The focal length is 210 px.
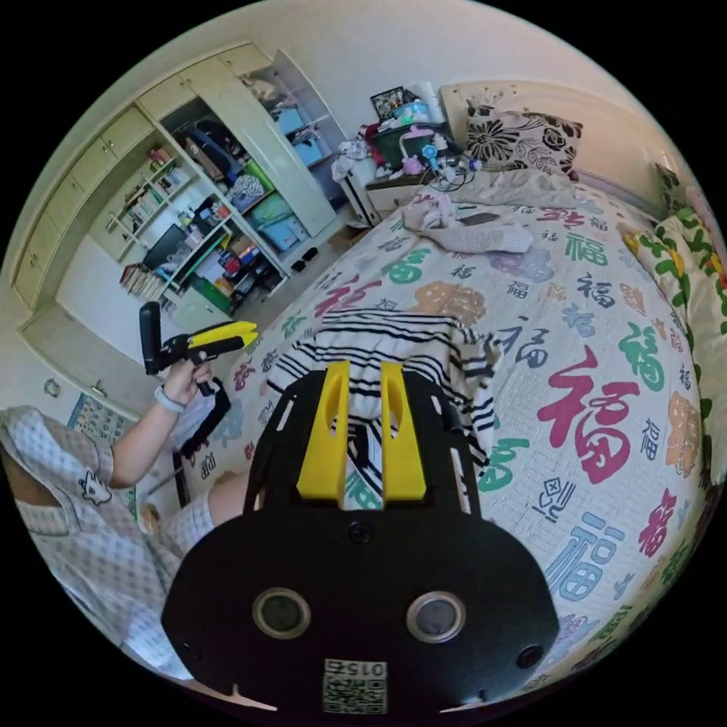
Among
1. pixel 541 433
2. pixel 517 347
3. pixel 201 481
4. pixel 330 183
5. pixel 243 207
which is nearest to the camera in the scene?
pixel 541 433

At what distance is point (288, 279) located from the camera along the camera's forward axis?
6.185 ft

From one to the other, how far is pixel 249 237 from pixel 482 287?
1.968 m

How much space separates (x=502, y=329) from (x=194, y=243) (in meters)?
2.194

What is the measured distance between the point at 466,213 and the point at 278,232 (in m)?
1.840

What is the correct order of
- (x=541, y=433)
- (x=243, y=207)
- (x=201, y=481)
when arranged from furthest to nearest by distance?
1. (x=243, y=207)
2. (x=201, y=481)
3. (x=541, y=433)

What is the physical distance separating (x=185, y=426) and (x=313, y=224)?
2.070m

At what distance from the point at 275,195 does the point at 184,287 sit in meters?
1.190

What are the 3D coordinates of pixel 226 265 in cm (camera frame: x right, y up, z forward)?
(-138.3, 105.5, 176.6)

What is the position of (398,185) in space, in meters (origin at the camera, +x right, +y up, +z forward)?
(0.225, 1.110, 1.002)

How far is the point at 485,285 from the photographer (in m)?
0.420

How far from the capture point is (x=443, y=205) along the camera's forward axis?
0.605m

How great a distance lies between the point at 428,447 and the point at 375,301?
1.676 feet

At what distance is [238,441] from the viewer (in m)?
0.512

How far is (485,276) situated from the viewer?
1.414ft

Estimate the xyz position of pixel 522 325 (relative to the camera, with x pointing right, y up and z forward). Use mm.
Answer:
(310, 84, 336)

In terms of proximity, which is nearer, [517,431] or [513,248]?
[517,431]

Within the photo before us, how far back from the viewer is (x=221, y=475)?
1.559ft

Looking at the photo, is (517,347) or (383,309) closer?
(517,347)

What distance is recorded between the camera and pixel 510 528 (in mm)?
200

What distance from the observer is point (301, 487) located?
0.060 m

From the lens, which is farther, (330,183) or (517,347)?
(330,183)

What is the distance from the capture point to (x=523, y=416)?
0.266 meters
